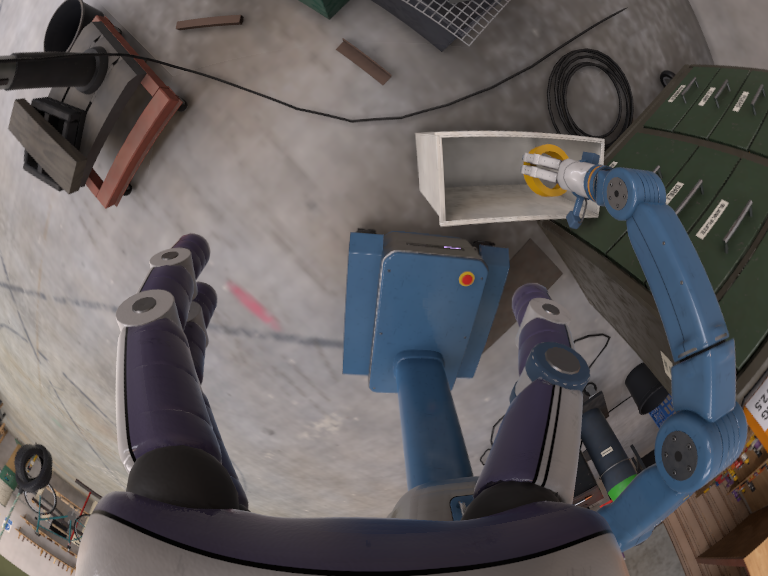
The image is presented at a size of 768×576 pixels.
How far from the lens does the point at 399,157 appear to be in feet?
3.197

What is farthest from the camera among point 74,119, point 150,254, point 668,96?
point 150,254

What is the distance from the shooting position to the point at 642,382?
4.837 feet

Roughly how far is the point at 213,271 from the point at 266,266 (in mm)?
241

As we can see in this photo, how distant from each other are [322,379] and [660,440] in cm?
138.7

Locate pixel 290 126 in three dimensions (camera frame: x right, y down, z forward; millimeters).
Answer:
(-307, -530, 903)

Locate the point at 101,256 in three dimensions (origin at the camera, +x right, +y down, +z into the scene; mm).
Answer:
(-1354, -151, 1063)

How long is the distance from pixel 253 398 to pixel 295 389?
0.270 m

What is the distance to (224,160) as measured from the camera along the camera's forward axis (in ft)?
3.074

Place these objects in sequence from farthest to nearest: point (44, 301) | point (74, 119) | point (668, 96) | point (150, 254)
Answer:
1. point (44, 301)
2. point (150, 254)
3. point (668, 96)
4. point (74, 119)

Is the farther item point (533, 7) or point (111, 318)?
point (111, 318)

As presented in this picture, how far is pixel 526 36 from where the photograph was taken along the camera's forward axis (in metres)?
0.754

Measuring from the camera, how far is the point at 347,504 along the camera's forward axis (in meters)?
2.229

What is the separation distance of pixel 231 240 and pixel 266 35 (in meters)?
0.757

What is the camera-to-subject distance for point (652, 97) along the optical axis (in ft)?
2.662

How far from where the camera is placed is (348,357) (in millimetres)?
1112

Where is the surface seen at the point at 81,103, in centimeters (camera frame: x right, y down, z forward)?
(-101.3, -61.8, 55.7)

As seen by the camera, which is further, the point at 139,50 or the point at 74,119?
the point at 139,50

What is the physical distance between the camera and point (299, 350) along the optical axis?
1.350m

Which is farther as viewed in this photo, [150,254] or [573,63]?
[150,254]

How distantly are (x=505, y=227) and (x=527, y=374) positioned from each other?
1136mm

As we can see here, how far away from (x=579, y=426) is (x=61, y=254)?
2.034m

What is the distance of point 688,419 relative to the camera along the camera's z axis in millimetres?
189
